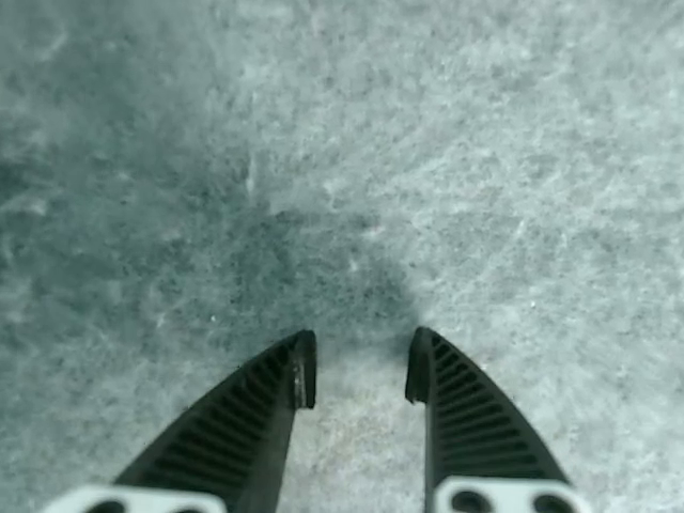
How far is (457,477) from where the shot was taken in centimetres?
8.0

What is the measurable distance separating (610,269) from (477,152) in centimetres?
4.7

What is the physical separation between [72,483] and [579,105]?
6.73 inches

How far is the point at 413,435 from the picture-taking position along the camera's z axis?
133mm

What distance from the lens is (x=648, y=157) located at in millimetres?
125

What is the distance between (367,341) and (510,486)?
0.201ft

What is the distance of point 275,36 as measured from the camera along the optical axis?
0.409ft

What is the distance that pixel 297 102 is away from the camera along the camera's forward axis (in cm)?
12.6

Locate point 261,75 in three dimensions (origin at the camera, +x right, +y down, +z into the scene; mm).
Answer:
(-23, -47, 125)

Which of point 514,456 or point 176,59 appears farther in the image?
point 176,59

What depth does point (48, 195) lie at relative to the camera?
0.425 feet

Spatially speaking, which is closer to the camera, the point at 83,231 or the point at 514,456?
the point at 514,456

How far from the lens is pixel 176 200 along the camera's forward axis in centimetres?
12.9

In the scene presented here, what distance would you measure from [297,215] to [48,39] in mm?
80

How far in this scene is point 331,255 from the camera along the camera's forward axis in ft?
0.422

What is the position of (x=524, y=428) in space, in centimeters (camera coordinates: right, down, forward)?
(3.2, 3.2, 9.0)

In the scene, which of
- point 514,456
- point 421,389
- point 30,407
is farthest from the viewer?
point 30,407

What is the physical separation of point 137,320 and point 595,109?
13.3 centimetres

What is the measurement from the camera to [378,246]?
12.8 cm

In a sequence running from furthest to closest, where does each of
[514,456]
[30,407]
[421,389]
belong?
[30,407] → [421,389] → [514,456]

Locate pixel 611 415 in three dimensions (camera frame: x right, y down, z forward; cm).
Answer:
(7.1, 4.3, 13.1)
